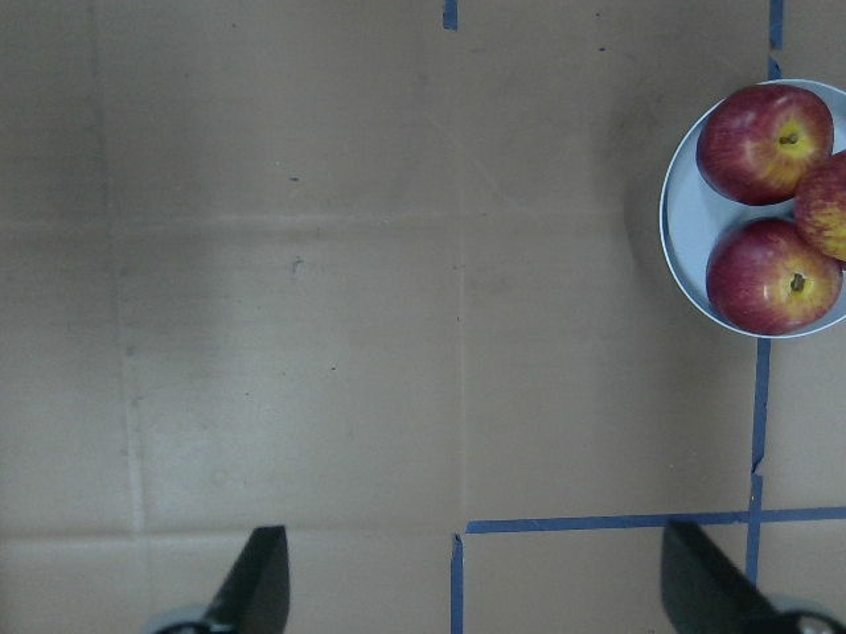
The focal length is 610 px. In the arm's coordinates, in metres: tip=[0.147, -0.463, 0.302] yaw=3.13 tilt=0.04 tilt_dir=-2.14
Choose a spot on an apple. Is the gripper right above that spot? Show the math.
Apple: at (768, 132)
Going straight down, the gripper lands at: (434, 370)
Offset right in the image ≈ 0.208 m
Offset up in the image ≈ 0.158 m
Image right, in the arm's axes = (cos(yaw), sin(yaw)) = (cos(3.13), sin(3.13)) = (-1.000, 0.012)
Image up, in the arm's axes = (-sin(yaw), cos(yaw)) = (-0.012, -1.000)
Move = offset right × image right + offset up × image up = 0.208 × (-1.000, 0.012) + 0.158 × (-0.012, -1.000) = (-0.210, -0.156) m
Target = tip + move = (0.147, -0.463) + (-0.210, -0.156) = (-0.063, -0.619) m
Distance to move = √((-0.210)² + (-0.156)²) = 0.262 m
Lined up (within 0.02 m)? 0.262 ≥ 0.02, so no
